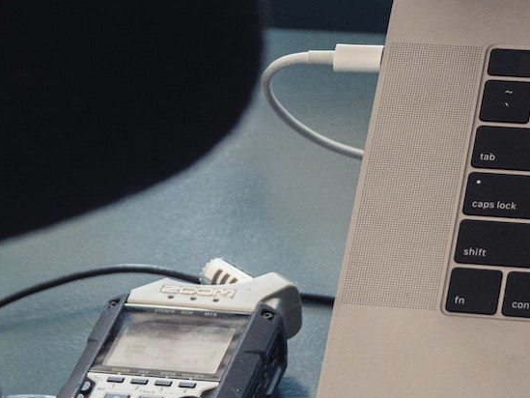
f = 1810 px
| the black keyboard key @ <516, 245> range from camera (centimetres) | 60.3 |
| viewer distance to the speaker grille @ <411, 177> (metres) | 0.621 |
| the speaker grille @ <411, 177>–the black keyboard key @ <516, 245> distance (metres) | 0.045 |
